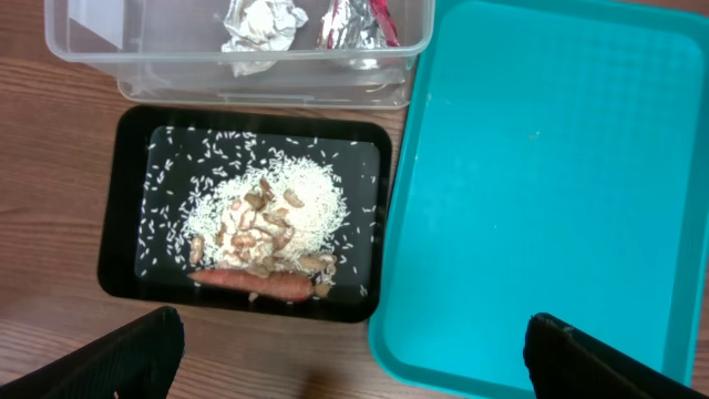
### What's the depth of the spot at 411,139 in this frame?
approx. 0.367 m

### The spot at 596,163 is less than 0.5 m from camera, true? Return a boolean.
true

### What depth would a depth sensor at the camera report for the spot at 340,133?
approx. 0.371 m

### What is the true 3D distance from the spot at 48,38 to the spot at 596,163?
approx. 0.508 m

### Report the depth value at the spot at 207,269.
approx. 0.370 m

### Guess how far the spot at 48,38 is from the lens.
approx. 0.288 m

